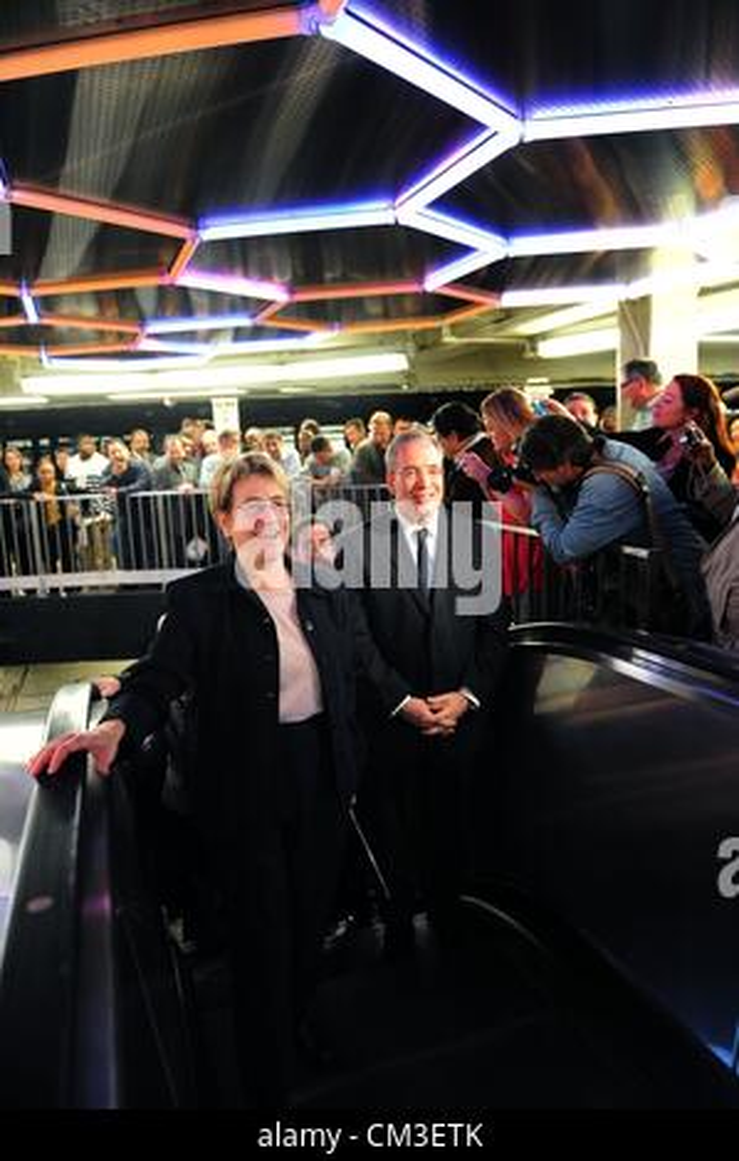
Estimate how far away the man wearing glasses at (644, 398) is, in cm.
428.1
